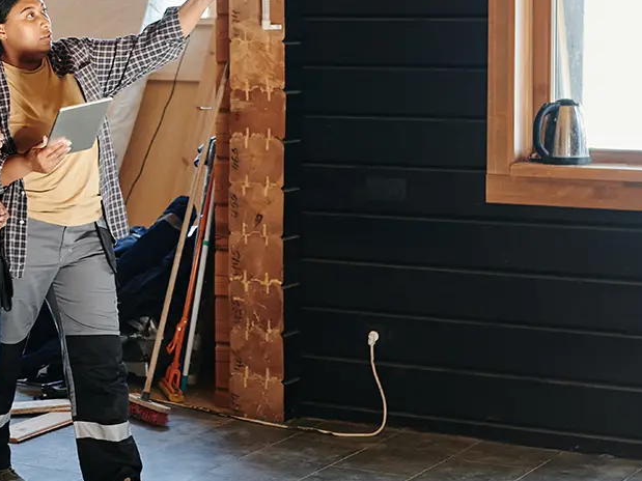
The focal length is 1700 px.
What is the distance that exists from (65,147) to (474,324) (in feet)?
6.08

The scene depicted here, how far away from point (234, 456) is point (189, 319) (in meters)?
0.91

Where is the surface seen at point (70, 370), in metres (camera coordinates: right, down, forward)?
(-0.63, 0.33, 4.28)

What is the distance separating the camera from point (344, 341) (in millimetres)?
5527

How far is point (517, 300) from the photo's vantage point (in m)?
5.27

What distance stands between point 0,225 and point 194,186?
1.89 meters

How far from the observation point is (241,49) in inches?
212

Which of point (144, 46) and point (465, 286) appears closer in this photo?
point (144, 46)

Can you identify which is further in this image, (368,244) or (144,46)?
(368,244)

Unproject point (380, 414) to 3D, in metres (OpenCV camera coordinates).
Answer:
(0.18, 0.55, 5.49)

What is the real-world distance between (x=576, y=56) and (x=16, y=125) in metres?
1.86

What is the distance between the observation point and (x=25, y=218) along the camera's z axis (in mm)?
4148

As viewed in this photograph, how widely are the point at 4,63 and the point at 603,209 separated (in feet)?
6.21

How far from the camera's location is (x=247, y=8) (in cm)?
536

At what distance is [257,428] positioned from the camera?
5406 millimetres

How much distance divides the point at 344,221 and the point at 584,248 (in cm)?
76

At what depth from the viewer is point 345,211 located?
5454 millimetres

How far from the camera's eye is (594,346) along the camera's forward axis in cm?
519

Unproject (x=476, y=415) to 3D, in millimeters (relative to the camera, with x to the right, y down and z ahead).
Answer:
(475, 540, 5369)

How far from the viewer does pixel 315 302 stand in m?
5.54
